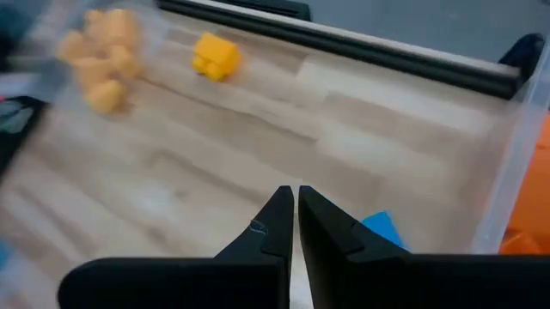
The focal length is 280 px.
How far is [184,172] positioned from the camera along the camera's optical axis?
0.424m

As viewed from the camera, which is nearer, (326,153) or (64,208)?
(326,153)

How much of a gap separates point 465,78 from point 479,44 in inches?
43.88

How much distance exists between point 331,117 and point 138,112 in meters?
0.328

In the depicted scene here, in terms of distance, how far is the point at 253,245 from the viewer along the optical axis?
0.203 feet

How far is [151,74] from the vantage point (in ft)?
1.640

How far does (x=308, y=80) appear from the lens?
16.03 inches

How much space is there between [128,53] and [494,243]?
1.828ft

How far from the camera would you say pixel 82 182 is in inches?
18.73

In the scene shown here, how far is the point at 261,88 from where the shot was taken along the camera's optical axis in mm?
426

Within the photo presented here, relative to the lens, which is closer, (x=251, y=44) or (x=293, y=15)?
(x=251, y=44)

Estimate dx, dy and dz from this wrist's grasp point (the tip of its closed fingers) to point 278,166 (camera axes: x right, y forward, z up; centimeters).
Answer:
(-0.5, 27.5, 0.0)

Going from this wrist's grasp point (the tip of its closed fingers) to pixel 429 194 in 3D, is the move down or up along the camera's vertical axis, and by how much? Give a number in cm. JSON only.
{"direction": "down", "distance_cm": 3.0}

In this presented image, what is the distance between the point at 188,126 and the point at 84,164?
209 millimetres

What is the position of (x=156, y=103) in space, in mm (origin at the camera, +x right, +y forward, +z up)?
(-200, 478, 84)

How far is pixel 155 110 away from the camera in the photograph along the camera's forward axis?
1.557 feet

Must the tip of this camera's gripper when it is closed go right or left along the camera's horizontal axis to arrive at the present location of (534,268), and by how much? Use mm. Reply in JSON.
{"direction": "right", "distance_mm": 23}

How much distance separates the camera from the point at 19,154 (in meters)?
0.538

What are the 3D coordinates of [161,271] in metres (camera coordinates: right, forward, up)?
(-0.014, 0.035, -0.015)

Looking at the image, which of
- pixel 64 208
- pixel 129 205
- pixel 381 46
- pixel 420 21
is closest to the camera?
pixel 381 46

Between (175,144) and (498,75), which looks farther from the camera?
(175,144)

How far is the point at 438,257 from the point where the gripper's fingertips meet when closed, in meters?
0.074

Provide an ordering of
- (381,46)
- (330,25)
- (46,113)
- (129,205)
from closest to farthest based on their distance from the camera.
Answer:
1. (381,46)
2. (129,205)
3. (46,113)
4. (330,25)

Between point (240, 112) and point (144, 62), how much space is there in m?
0.233

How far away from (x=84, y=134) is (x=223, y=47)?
30.8 cm

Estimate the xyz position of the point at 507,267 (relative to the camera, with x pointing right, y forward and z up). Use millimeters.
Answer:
(30, 36, -15)

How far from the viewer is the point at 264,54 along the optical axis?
442mm
